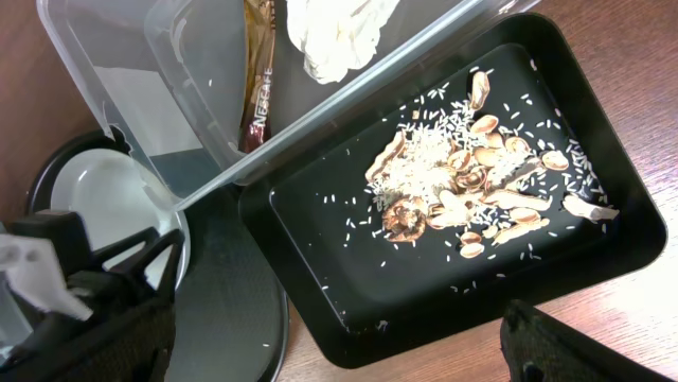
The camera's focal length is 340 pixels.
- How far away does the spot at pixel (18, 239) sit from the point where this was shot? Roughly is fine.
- ~236mm
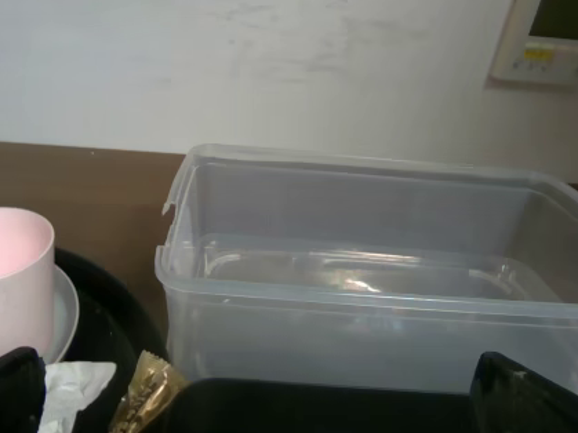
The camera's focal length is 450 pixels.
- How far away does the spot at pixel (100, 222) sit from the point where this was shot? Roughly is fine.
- ~434mm
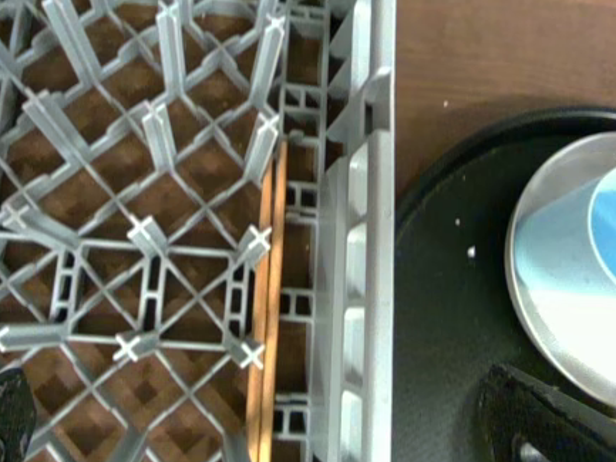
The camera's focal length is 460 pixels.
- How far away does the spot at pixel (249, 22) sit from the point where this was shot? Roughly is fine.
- ~316mm
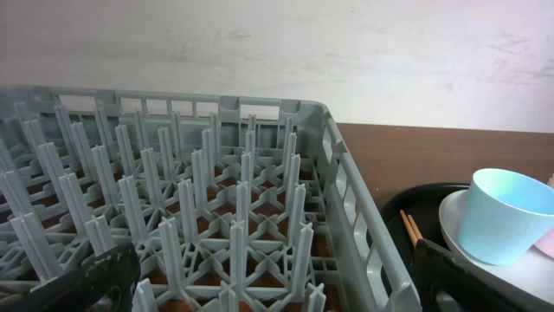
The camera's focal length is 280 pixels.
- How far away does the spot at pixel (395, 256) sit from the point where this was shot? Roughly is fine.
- ~186mm
